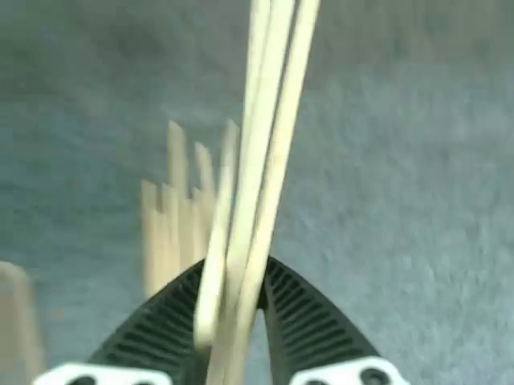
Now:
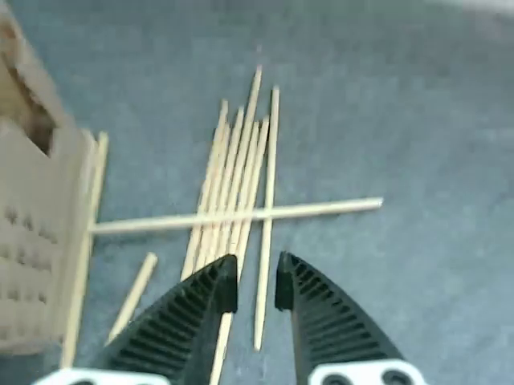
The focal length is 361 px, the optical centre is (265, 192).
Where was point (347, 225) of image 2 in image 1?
hidden
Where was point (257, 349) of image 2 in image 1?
out of view
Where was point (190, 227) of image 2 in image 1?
hidden
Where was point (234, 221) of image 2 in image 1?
hidden
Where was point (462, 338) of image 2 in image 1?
out of view
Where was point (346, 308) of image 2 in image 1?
on the gripper
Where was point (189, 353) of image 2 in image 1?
on the gripper
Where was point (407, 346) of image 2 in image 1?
out of view
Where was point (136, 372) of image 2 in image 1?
on the gripper
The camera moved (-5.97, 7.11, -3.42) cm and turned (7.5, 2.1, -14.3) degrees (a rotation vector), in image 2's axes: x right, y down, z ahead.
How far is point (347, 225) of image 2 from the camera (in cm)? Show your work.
In image 1: hidden, so can't triangulate
Depth by eye ≈ 25.0 cm
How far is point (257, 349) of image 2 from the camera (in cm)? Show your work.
In image 1: out of view, so can't triangulate
Depth by eye ≈ 21.5 cm
